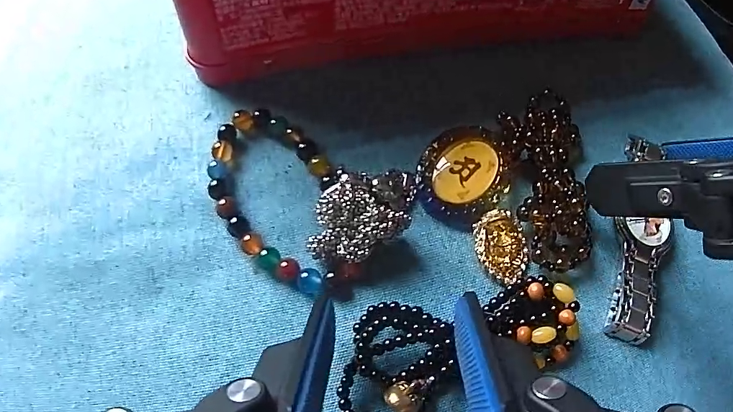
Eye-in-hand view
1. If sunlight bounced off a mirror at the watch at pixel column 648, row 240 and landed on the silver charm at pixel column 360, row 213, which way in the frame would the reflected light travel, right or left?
left
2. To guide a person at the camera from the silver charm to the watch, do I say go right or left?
right
